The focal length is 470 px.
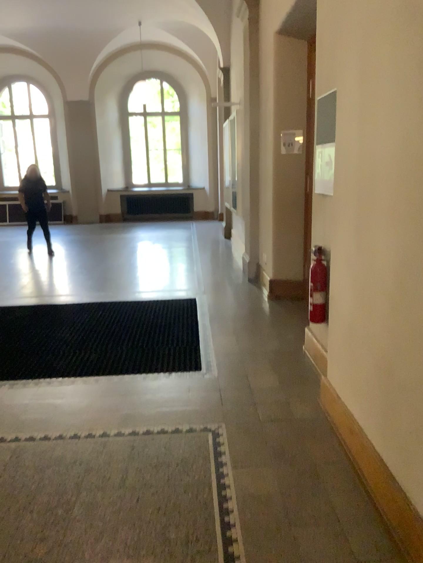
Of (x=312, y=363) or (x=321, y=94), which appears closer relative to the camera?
(x=321, y=94)

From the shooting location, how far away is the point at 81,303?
488 centimetres

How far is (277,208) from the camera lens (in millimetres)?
4848

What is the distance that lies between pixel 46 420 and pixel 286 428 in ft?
4.46

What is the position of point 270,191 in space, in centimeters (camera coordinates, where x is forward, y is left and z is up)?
(478, -61, 85)

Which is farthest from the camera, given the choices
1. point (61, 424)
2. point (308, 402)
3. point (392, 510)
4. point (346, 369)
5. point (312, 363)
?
point (312, 363)

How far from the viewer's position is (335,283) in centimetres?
264

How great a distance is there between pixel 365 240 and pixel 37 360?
2.61 metres

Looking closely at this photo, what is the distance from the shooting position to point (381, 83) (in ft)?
5.91

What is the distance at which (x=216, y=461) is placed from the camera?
230 cm

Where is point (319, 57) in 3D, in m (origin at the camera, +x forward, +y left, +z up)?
(3.14, -0.73, 1.46)

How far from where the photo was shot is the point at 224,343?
3775 mm

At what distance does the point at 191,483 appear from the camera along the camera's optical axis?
214 centimetres

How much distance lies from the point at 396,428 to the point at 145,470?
1161 millimetres

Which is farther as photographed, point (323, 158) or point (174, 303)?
point (174, 303)

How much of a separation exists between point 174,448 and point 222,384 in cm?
75

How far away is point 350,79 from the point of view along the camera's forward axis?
87.2 inches

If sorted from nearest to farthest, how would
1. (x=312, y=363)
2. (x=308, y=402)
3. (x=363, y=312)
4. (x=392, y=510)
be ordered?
(x=392, y=510), (x=363, y=312), (x=308, y=402), (x=312, y=363)

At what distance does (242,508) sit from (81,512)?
671 millimetres

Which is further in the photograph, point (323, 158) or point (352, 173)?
point (323, 158)

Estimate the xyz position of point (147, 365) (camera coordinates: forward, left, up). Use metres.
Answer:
(3.41, 0.46, -0.65)

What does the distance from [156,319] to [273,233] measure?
4.91 ft

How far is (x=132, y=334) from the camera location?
13.2 feet
